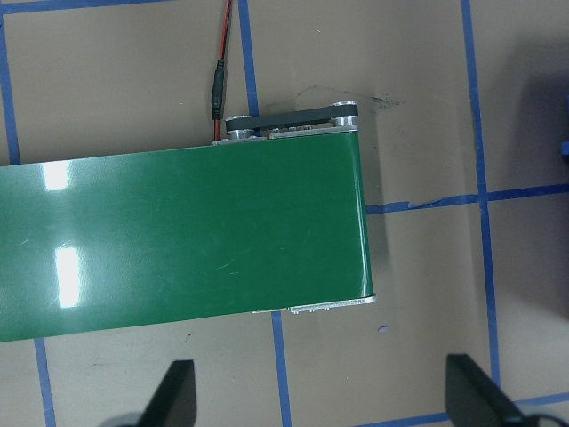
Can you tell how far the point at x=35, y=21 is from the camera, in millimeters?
About 403 mm.
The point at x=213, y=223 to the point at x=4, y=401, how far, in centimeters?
roughly 30 cm
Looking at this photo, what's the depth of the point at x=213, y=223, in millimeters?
Approximately 358 mm.
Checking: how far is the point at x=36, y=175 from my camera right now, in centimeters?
It's 35 cm away.
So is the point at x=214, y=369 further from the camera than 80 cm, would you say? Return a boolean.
false
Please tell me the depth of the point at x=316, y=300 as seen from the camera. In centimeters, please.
Somewhere near 36 cm.
